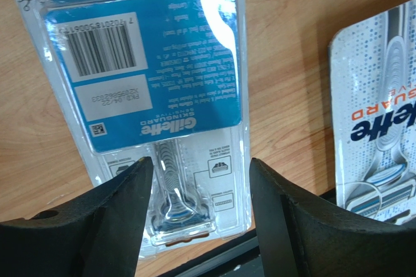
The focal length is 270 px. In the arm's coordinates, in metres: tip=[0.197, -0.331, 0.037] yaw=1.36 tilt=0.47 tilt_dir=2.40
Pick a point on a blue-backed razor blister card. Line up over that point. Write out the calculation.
Blue-backed razor blister card: pixel (144, 89)
Spot straight below the gripper: (191, 142)
Error right in the picture: about -0.026 m
Error up in the picture: about 0.044 m
Picture right, in the arm's axes = (cos(yaw), sin(yaw)) = (cos(1.36), sin(1.36)) = (0.209, 0.978)
Picture up, in the arm's axes = (-sin(yaw), cos(yaw)) = (-0.978, 0.209)
Move = error right * picture right + error up * picture up = -0.026 * (0.209, 0.978) + 0.044 * (-0.978, 0.209) = (-0.048, -0.016) m
New position = tip + move = (0.197, -0.331) + (-0.048, -0.016) = (0.149, -0.347) m
Length of the move = sqrt((-0.048)^2 + (-0.016)^2) = 0.051 m
Lined up before moving (within 0.02 m)? 0.051 >= 0.02, so no
